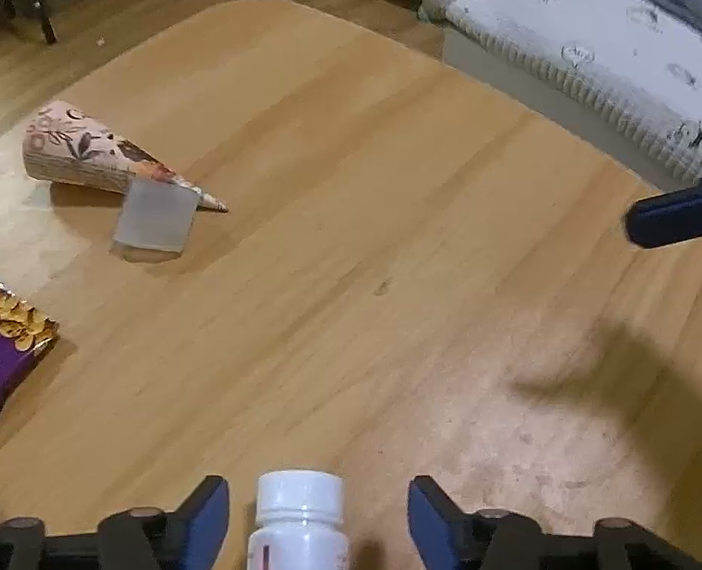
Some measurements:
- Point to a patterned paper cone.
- (94,158)
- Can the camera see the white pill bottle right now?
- Yes
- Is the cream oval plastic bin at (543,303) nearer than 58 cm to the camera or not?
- I don't see the cream oval plastic bin anywhere in the frame.
